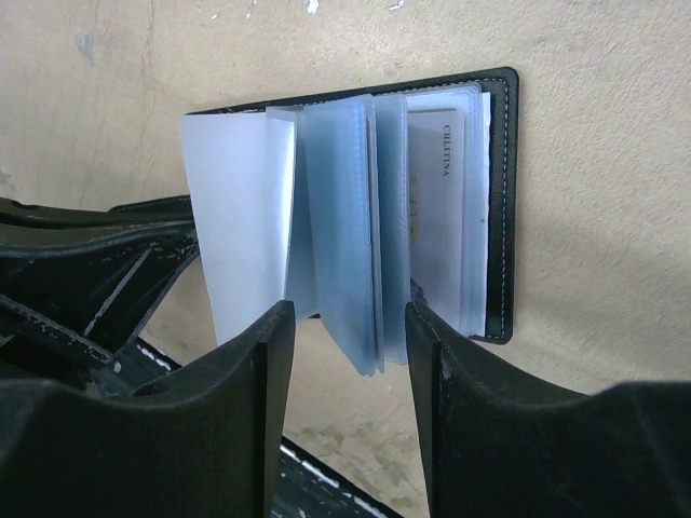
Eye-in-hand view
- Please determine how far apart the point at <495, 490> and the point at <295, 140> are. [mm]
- 114mm
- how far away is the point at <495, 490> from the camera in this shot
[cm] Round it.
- 6cm
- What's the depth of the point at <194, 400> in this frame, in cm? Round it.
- 6cm
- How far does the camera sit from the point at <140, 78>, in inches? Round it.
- 9in
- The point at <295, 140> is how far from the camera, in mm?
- 140mm
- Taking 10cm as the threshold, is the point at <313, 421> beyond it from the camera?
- yep
